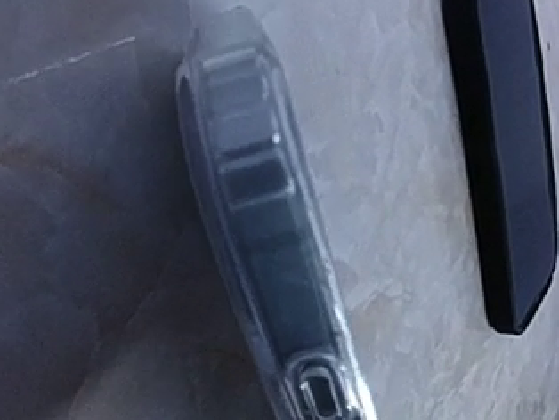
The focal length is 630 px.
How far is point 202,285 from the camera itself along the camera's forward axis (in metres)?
0.13

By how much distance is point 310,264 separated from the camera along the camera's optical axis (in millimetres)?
70

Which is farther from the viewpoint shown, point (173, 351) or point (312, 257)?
point (173, 351)

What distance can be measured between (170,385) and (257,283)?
0.06m

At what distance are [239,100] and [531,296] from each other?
233mm

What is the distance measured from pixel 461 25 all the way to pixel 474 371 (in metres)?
0.14

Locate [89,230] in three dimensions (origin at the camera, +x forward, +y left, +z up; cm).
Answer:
(10.6, 3.3, -0.4)

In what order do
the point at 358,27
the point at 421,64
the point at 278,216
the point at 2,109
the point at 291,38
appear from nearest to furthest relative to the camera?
the point at 278,216, the point at 2,109, the point at 291,38, the point at 358,27, the point at 421,64

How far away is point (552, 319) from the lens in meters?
0.34

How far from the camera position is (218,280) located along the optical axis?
0.427ft

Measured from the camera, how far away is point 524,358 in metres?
0.29

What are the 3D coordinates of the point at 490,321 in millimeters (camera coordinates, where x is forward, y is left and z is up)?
(251, -87, -48)

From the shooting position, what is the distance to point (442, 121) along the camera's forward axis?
21.1 cm

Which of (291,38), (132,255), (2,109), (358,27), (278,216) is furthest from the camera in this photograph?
(358,27)

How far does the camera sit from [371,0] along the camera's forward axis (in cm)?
17.2

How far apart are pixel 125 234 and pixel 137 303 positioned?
0.01 m

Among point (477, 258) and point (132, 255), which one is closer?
point (132, 255)

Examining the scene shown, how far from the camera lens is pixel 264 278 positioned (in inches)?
2.76

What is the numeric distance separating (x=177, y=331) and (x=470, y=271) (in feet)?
0.48

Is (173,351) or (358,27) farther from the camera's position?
(358,27)

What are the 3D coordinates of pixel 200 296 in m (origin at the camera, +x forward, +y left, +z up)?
(0.127, 0.016, -0.017)

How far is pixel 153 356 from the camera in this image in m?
0.12

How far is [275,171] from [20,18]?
0.178 feet
